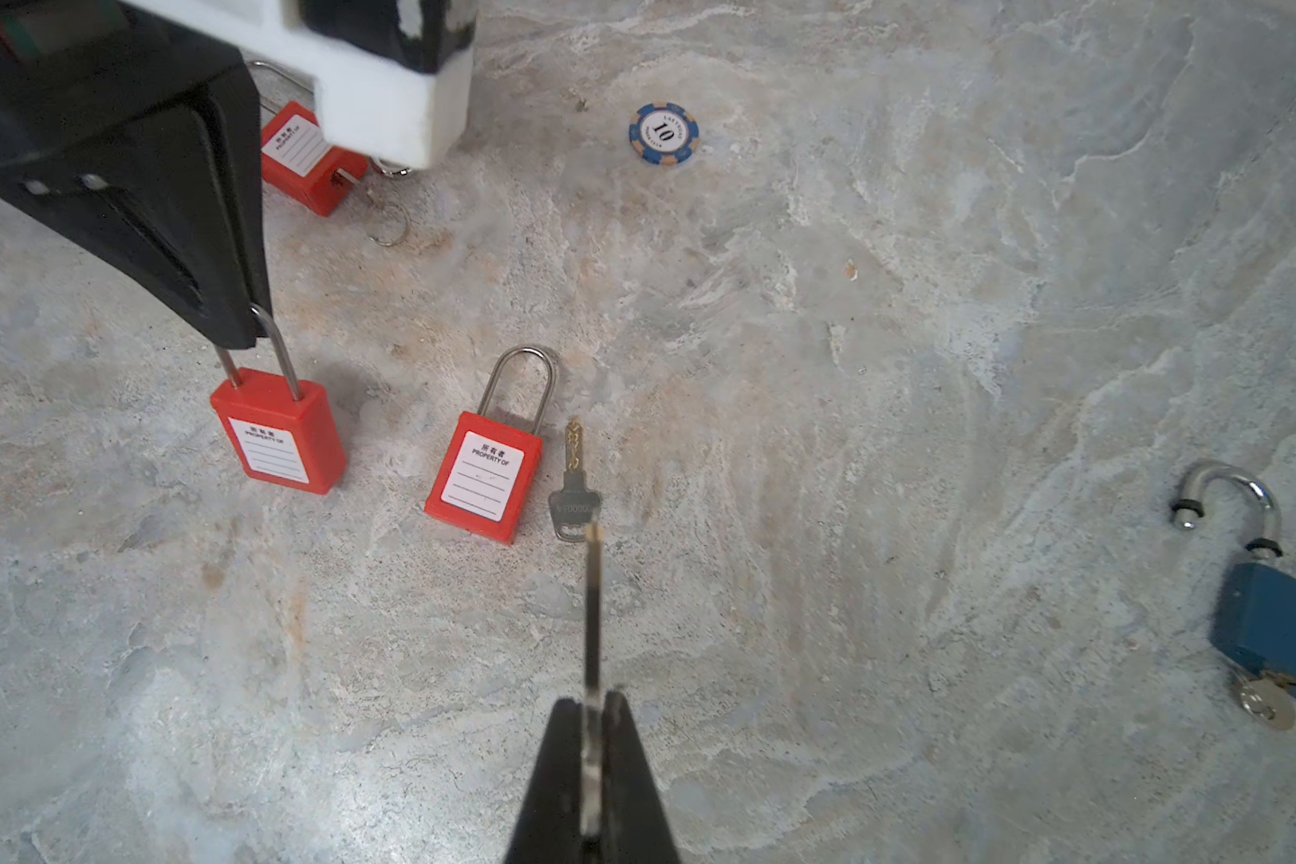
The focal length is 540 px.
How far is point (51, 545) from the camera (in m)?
0.239
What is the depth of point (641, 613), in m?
0.237
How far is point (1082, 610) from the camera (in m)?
0.242
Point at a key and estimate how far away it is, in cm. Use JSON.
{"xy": [574, 503], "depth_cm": 24.8}
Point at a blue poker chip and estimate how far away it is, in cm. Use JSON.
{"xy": [664, 131], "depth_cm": 30.9}
